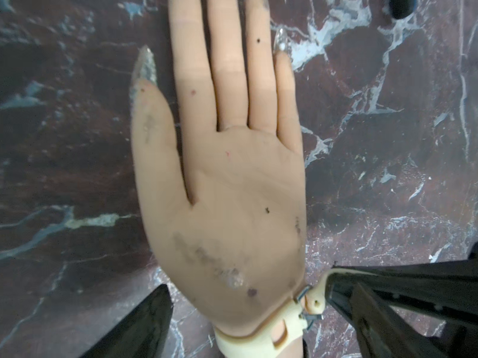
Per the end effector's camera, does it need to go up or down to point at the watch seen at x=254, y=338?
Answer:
Down in the wrist-cam view.
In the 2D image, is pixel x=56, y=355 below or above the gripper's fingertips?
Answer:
In the 2D image, pixel x=56, y=355 is below the gripper's fingertips.
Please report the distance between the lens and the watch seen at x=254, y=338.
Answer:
The depth is 9.2 cm.
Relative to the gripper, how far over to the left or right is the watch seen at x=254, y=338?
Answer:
0.3 cm left, roughly.
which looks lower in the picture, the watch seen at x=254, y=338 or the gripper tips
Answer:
The watch seen at x=254, y=338 is lower in the picture.
